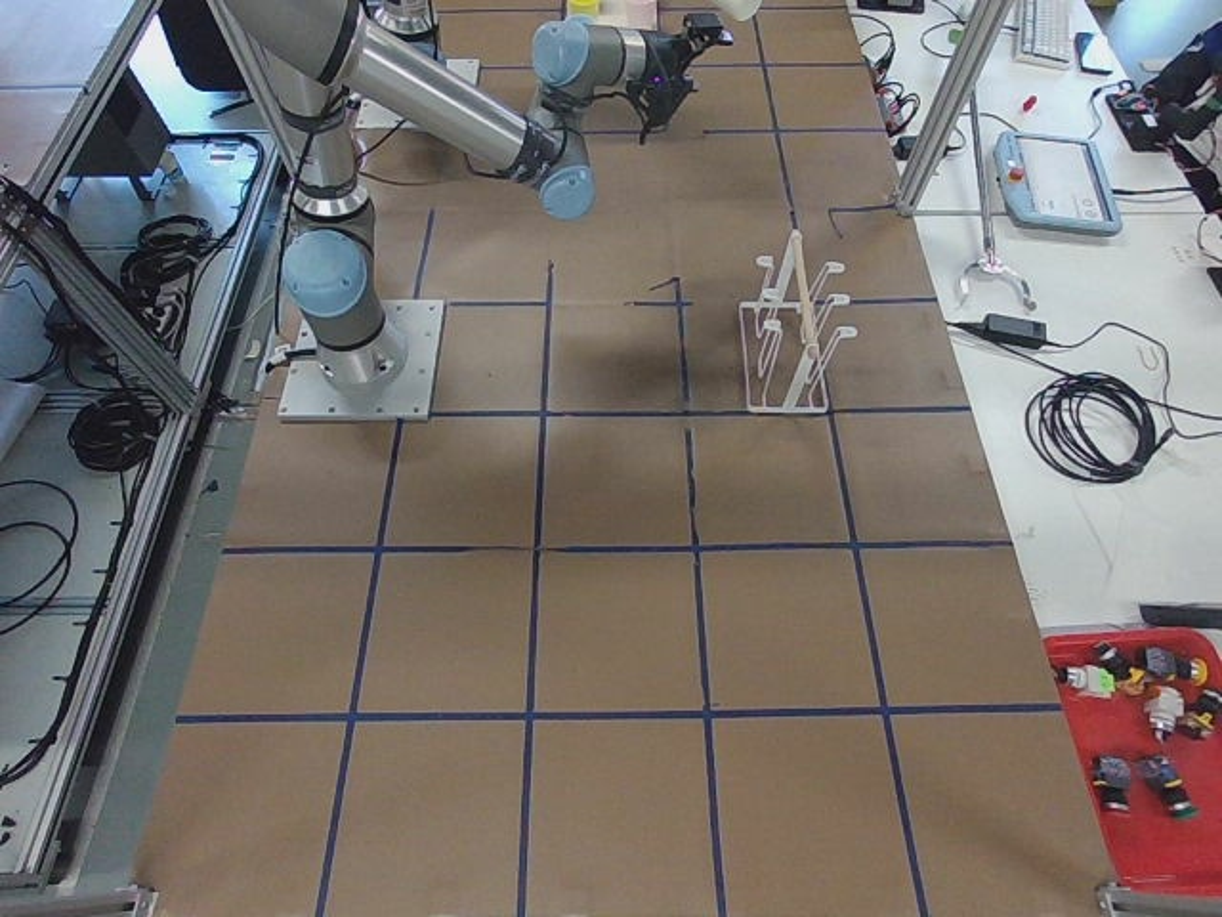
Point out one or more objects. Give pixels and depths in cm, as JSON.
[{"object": "coiled black cable", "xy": [1091, 426], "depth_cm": 123.4}, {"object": "white keyboard", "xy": [1047, 39], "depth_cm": 176.5}, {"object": "aluminium frame post", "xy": [980, 37], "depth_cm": 109.6}, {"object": "red parts tray", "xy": [1142, 705], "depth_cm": 99.9}, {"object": "teach pendant", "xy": [1049, 182], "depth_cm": 152.0}, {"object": "black power adapter", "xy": [1024, 331], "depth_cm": 133.1}]
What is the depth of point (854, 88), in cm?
161.0
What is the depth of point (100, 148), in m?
2.203
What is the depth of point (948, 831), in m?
0.869
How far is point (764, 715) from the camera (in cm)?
94.1
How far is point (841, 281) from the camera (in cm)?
131.5
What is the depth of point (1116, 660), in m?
1.008
